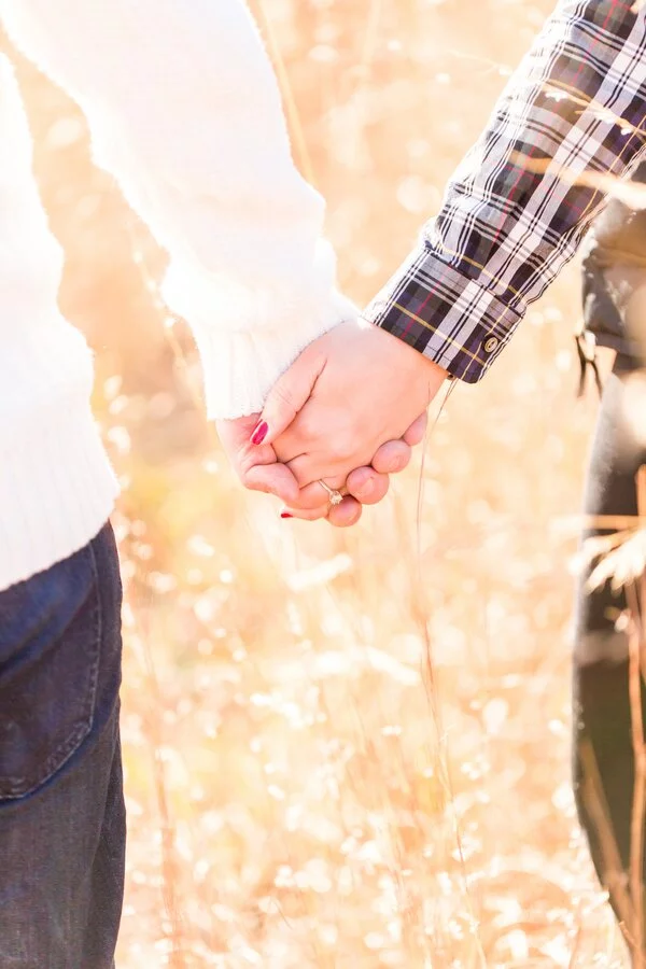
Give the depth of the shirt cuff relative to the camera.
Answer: ~98 centimeters
